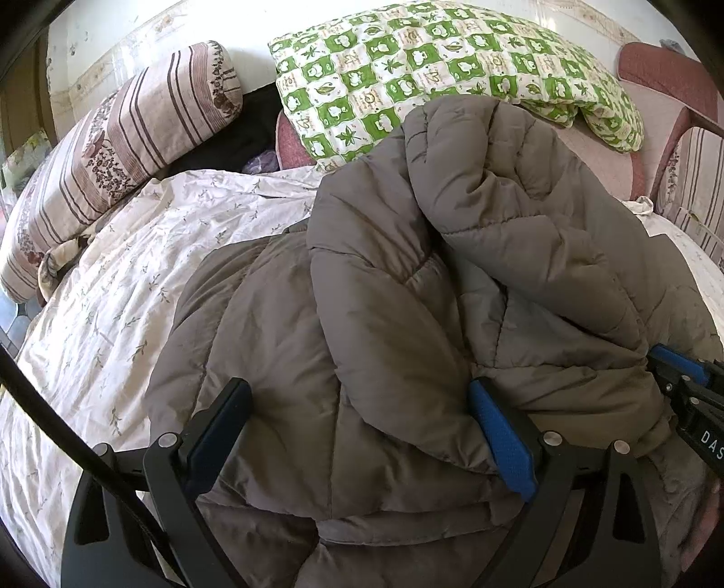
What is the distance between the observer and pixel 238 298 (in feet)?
0.47

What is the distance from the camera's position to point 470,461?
0.08m

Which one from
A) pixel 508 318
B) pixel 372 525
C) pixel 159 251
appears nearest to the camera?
pixel 372 525

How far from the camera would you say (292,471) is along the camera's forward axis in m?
0.09

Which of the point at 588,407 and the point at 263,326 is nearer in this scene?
the point at 588,407

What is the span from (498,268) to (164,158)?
53.3cm

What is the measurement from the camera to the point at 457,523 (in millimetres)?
75

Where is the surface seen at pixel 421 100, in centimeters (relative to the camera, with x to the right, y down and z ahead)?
(7.9, -26.1, 28.4)

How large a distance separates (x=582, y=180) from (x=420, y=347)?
0.17 metres

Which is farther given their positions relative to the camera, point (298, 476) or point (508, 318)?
point (508, 318)

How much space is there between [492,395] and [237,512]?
11.7cm

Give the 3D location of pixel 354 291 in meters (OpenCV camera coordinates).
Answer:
(-0.002, -0.004, 0.108)

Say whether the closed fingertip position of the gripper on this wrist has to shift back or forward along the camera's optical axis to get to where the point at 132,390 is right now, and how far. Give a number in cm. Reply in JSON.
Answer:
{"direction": "forward", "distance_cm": 2.8}

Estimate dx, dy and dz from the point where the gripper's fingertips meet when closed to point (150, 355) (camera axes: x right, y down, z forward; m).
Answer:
(-0.181, 0.011, 0.056)

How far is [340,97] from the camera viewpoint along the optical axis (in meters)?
0.29

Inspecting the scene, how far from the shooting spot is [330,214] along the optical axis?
5.19 inches

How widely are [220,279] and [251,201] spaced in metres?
0.25

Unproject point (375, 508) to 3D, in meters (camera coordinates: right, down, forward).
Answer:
(0.005, 0.073, 0.079)

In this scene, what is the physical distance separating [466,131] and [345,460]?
0.508 ft

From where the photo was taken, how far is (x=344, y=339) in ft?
0.33

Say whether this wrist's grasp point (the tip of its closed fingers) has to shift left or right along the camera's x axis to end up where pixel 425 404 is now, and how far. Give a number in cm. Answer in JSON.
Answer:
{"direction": "right", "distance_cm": 2.3}

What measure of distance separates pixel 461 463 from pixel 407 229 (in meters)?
0.10

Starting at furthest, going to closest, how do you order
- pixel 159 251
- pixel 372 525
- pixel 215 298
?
pixel 159 251 > pixel 215 298 > pixel 372 525

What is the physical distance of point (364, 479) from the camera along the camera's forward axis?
8.2 cm

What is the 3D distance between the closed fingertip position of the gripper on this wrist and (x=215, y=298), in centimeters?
9.6

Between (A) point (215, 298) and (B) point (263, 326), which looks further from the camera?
(A) point (215, 298)

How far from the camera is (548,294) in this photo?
0.304ft
